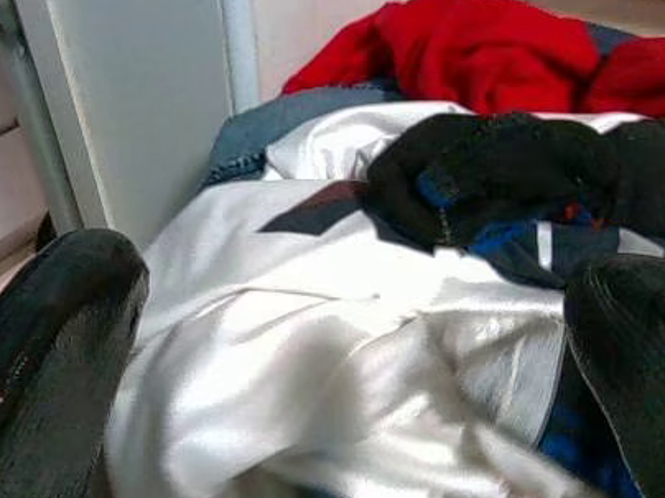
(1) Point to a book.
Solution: Not visible.
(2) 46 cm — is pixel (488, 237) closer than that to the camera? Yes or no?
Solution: Yes.
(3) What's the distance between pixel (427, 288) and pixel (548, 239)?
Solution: Approx. 4.6 cm.
